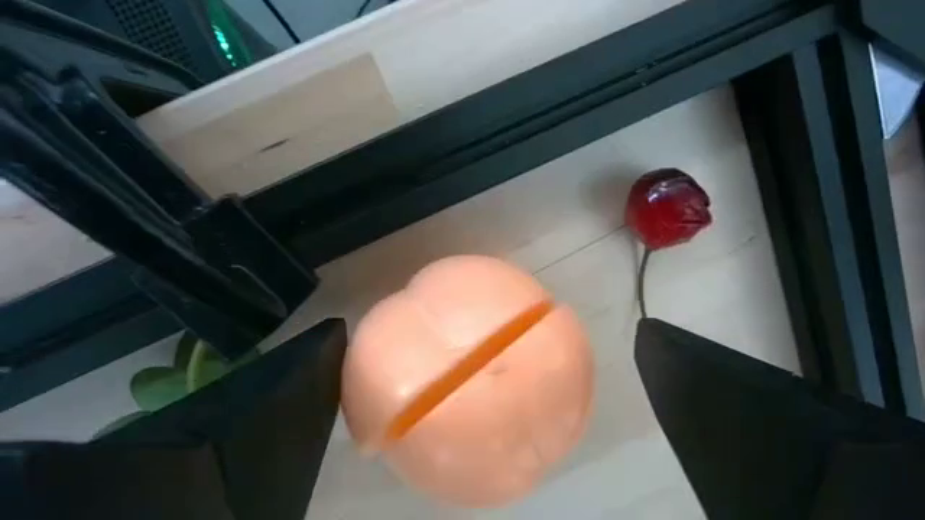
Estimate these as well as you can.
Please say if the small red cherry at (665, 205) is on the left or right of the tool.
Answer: right
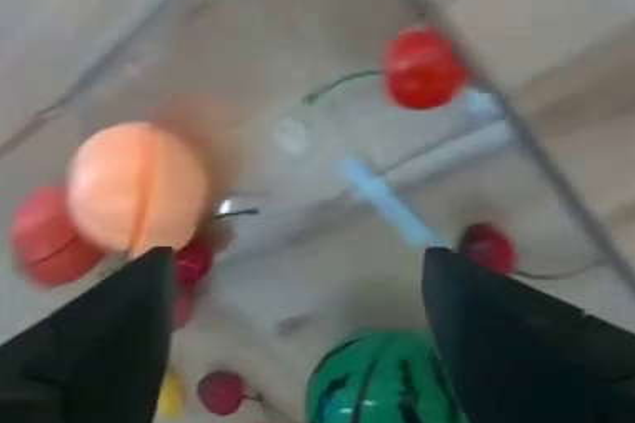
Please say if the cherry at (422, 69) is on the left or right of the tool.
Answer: right
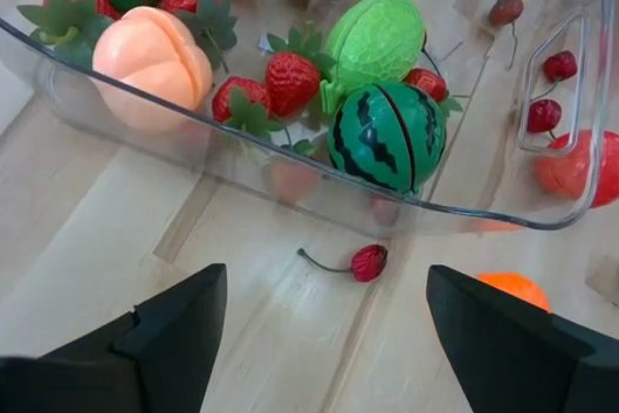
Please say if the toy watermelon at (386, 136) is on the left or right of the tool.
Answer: right
